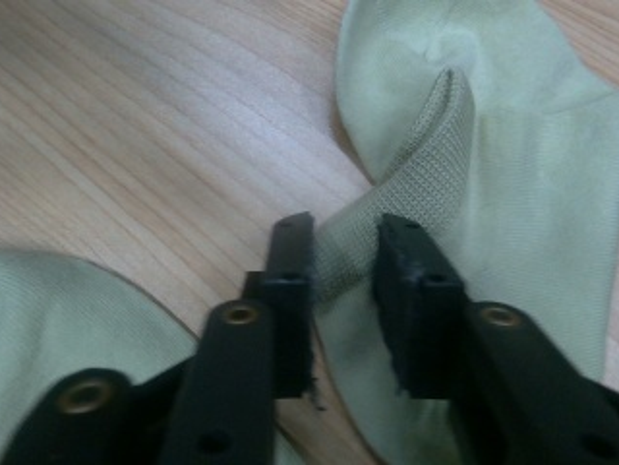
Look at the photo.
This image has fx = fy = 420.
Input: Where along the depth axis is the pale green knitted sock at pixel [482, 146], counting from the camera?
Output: 10.8 cm
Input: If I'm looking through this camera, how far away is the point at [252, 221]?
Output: 11.6 cm
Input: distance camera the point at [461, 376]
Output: 7.1 cm
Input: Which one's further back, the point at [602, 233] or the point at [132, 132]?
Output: The point at [132, 132]
